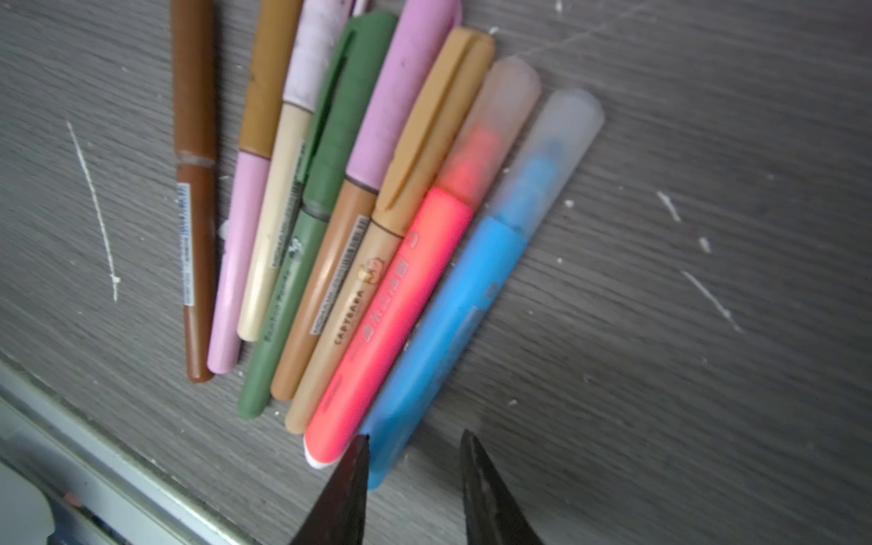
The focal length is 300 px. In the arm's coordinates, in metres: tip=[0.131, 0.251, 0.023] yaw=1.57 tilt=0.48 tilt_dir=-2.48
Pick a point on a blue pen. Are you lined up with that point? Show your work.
Blue pen: pixel (453, 302)
Spot straight below the gripper: (427, 423)
Error right in the image ≈ 0.011 m
Error up in the image ≈ 0.043 m
Image right, in the arm's axes = (cos(yaw), sin(yaw)) = (cos(1.57), sin(1.57)) = (0.001, 1.000)
Image up, in the arm's axes = (-sin(yaw), cos(yaw)) = (-1.000, 0.001)
Move = error right · image right + error up · image up = 0.011 · (0.001, 1.000) + 0.043 · (-1.000, 0.001) = (-0.043, 0.011) m
Goal = tip + move = (0.131, 0.251) + (-0.043, 0.011) = (0.088, 0.262) m
Length of the move = √((-0.043)² + 0.011²) = 0.044 m
Lined up (within 0.02 m)? 0.044 ≥ 0.02, so no
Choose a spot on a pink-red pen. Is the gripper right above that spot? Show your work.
Pink-red pen: pixel (401, 292)
Spot straight below the gripper: (427, 423)
Error right in the image ≈ -0.005 m
Error up in the image ≈ 0.045 m
Image right, in the arm's axes = (cos(yaw), sin(yaw)) = (cos(1.57), sin(1.57)) = (0.001, 1.000)
Image up, in the arm's axes = (-sin(yaw), cos(yaw)) = (-1.000, 0.001)
Move = error right · image right + error up · image up = -0.005 · (0.001, 1.000) + 0.045 · (-1.000, 0.001) = (-0.045, -0.005) m
Goal = tip + move = (0.131, 0.251) + (-0.045, -0.005) = (0.086, 0.246) m
Length of the move = √((-0.045)² + (-0.005)²) = 0.045 m
Lined up (within 0.02 m)? 0.045 ≥ 0.02, so no
